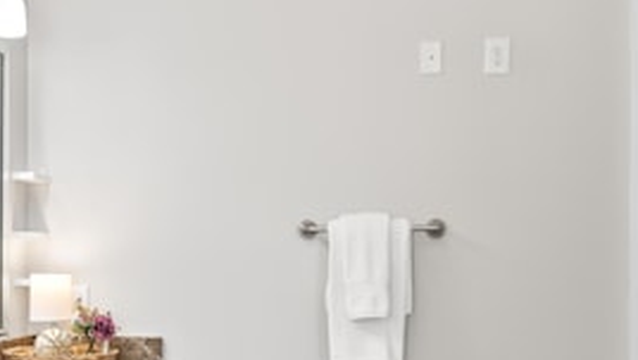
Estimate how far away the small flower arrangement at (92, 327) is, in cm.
256.5
